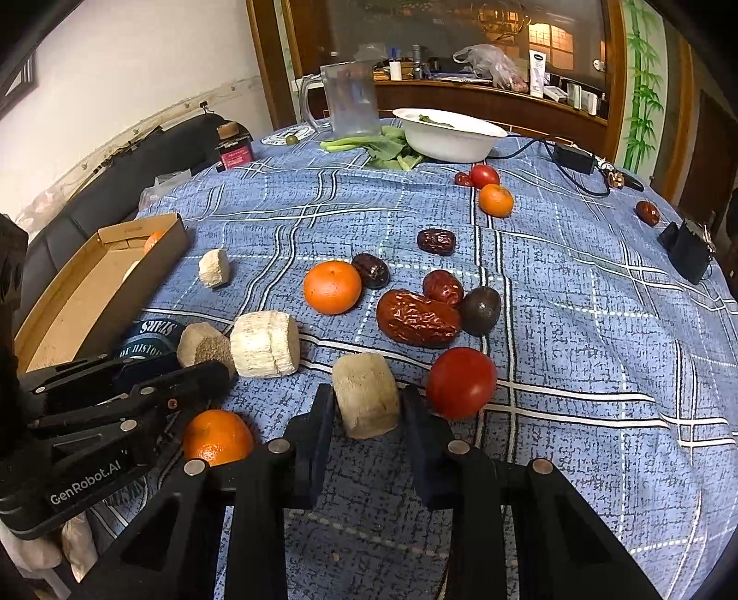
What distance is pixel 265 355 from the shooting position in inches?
4.91

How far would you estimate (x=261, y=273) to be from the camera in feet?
0.66

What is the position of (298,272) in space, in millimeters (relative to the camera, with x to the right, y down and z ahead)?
(-48, -34, 201)

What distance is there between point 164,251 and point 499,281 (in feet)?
0.93

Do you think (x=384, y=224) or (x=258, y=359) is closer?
(x=258, y=359)

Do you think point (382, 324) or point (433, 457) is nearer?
point (433, 457)

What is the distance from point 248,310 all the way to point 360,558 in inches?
6.31

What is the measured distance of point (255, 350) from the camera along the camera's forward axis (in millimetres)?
124

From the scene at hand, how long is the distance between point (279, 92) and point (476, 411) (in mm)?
1617

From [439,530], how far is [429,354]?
0.09 metres

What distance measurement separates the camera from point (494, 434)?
0.11m

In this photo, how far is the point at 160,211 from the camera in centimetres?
30.9

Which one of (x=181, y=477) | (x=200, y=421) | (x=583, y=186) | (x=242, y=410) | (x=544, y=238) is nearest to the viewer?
(x=181, y=477)

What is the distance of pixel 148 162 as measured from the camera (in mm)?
779

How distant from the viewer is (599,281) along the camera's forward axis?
145mm

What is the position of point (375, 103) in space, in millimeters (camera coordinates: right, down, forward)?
(17, -335, 348)

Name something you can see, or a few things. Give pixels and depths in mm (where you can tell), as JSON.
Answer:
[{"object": "red tomato", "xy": [461, 382], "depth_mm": 107}, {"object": "glass jug", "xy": [351, 99]}, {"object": "white bowl", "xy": [450, 134], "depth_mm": 262}, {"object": "dark fruit", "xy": [481, 310], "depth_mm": 138}, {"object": "tangerine", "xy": [217, 436], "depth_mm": 101}]

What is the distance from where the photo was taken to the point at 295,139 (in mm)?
452
